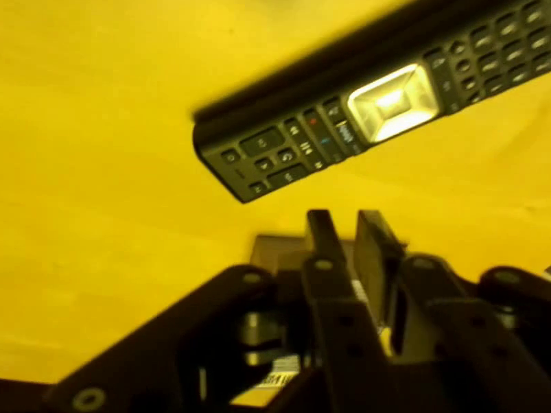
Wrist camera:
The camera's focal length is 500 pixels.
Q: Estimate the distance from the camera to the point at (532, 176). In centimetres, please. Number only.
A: 30.8
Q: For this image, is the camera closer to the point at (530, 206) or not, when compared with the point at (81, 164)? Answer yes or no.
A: No.
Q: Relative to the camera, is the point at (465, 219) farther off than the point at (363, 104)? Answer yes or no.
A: Yes.
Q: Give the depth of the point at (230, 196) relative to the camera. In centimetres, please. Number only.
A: 30.2
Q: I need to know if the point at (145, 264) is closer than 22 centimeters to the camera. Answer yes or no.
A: No.
